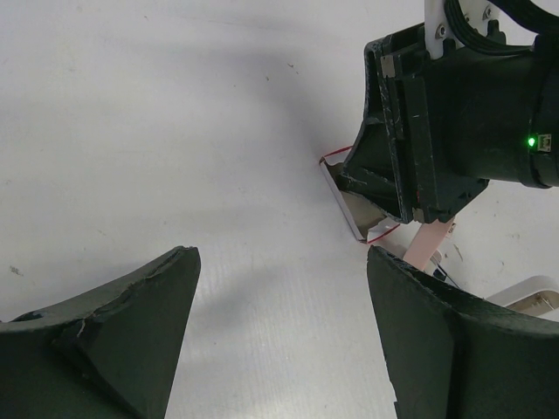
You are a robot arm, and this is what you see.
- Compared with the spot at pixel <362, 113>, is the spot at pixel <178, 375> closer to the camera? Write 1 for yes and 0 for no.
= 1
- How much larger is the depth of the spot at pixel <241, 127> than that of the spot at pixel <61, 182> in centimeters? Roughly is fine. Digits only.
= 6
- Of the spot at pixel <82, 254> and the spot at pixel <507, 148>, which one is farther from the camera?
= spot at pixel <82, 254>
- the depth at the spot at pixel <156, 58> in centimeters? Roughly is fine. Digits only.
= 24
